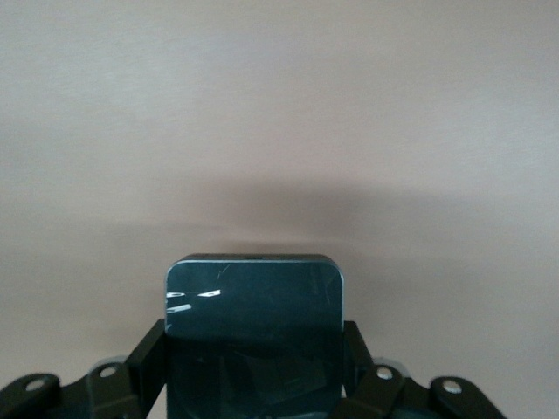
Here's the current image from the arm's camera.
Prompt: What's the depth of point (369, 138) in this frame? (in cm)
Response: About 20.6 centimetres

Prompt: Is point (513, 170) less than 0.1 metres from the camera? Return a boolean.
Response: False

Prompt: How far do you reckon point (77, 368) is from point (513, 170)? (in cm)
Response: About 31.3 centimetres

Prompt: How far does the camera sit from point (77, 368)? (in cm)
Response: About 22.0 centimetres

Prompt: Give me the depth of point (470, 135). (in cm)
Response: About 21.0 centimetres

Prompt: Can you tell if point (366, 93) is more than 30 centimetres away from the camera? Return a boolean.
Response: False

